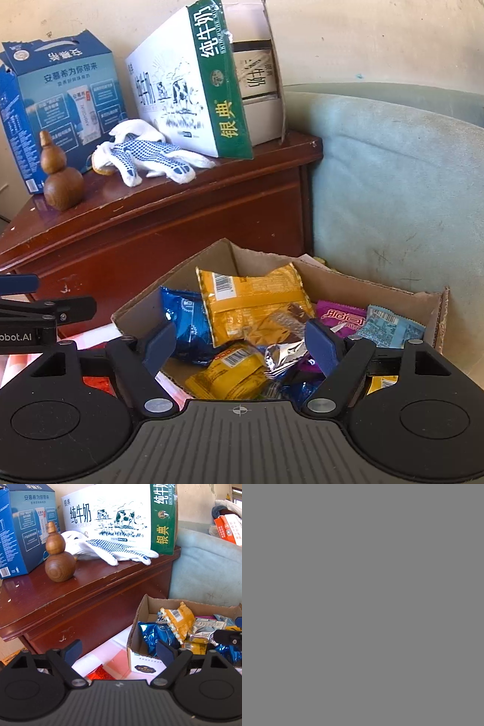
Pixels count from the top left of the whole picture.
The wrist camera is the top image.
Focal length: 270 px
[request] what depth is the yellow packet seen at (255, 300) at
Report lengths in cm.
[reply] approx. 26.5 cm
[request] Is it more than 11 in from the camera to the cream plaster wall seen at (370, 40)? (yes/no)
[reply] yes
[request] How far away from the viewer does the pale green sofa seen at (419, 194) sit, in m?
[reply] approx. 0.215 m
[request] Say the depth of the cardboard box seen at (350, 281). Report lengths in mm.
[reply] approx. 281 mm
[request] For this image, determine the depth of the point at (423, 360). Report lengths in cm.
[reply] approx. 7.0 cm
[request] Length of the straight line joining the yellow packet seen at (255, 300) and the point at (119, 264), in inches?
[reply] approx. 7.4 in
